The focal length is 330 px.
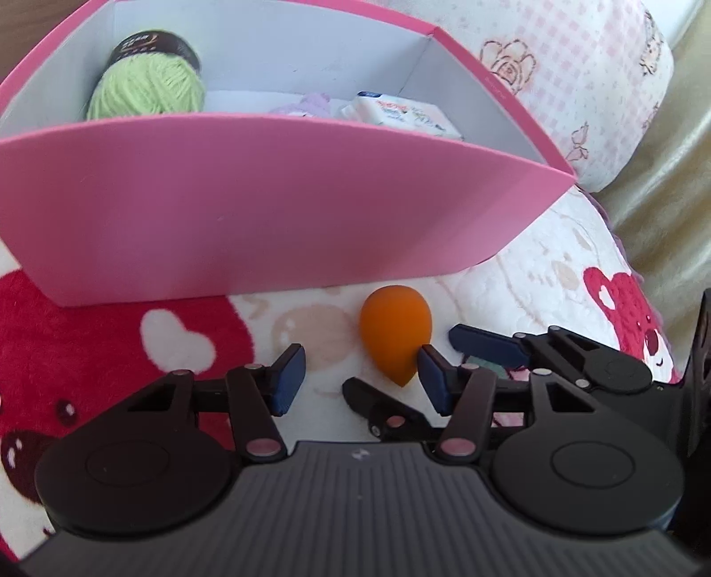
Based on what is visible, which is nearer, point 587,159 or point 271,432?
point 271,432

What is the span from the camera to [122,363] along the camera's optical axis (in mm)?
124

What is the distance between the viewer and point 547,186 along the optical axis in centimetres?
15.4

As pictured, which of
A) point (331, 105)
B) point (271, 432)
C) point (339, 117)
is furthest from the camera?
point (331, 105)

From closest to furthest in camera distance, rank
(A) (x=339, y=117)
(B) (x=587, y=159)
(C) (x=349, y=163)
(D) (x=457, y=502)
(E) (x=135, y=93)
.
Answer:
(D) (x=457, y=502) → (C) (x=349, y=163) → (E) (x=135, y=93) → (A) (x=339, y=117) → (B) (x=587, y=159)

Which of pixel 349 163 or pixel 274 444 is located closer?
pixel 274 444

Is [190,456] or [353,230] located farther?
[353,230]

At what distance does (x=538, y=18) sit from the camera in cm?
25.2

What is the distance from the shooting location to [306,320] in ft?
0.581

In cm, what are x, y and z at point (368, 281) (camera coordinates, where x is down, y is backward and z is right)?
(0.5, -20.0, 0.6)

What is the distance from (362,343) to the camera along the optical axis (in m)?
0.182

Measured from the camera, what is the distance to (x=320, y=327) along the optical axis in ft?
0.583

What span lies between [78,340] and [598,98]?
629mm

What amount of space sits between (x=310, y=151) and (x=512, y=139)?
16.7 centimetres

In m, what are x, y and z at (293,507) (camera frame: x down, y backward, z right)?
(0.038, -0.043, -0.011)

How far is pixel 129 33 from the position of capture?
15.5cm

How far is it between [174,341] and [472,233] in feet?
0.551

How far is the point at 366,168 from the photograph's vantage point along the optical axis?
110 millimetres

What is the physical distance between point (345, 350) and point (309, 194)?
0.310 feet

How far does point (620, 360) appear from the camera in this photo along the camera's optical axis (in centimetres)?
13.2

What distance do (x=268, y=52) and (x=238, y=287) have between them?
0.206m

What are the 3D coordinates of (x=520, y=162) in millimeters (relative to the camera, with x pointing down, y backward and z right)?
(-49, -128, 72)

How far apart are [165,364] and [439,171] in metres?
0.149
